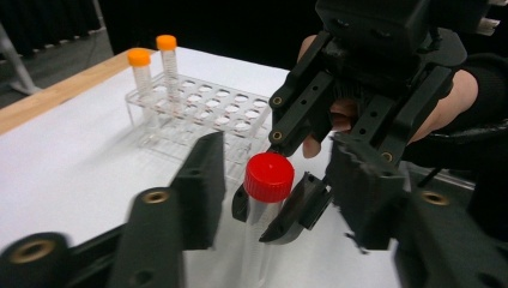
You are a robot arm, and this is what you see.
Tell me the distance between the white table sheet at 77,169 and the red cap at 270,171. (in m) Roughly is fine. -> 0.28 m
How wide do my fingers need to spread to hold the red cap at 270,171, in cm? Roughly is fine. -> 2 cm
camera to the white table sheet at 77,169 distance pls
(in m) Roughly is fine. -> 0.29 m
